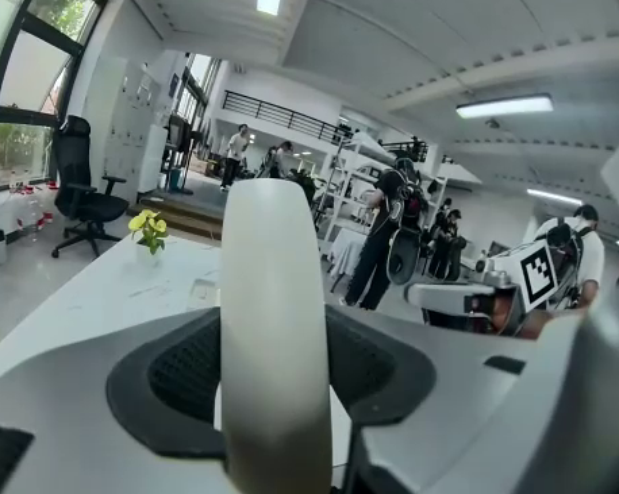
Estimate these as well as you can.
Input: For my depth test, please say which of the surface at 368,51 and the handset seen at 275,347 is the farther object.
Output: The surface at 368,51
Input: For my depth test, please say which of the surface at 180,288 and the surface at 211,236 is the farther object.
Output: The surface at 211,236
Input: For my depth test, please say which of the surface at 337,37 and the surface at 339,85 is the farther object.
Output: The surface at 339,85
